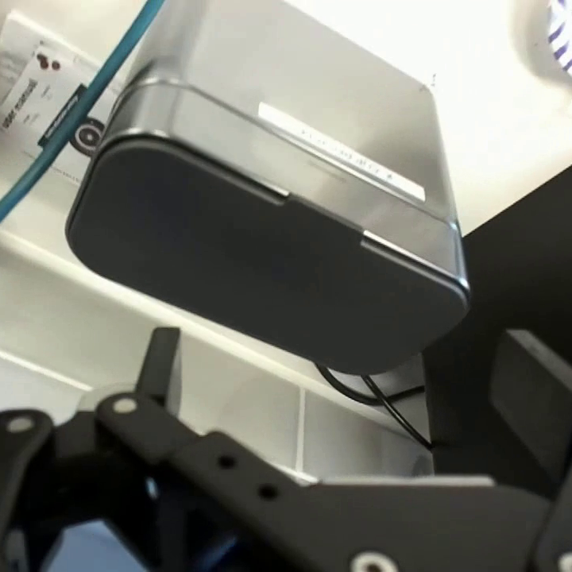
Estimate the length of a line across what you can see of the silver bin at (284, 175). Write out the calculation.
Physical span ≈ 22.2 cm
Edges: (113, 105), (463, 251)
Apparent span = √((463 - 113)² + (251 - 105)²) = 379 px
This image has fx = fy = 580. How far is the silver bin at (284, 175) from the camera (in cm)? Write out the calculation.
Distance from the camera = focal length · physical span / apparent span = 580 · 22.2 / 379 = 34.0 cm
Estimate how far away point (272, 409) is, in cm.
59.4
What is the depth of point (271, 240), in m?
0.322
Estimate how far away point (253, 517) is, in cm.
7.9
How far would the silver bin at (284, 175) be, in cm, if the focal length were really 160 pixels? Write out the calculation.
Distance from the camera = focal length · physical span / apparent span = 160 · 22.2 / 379 = 9.4 cm
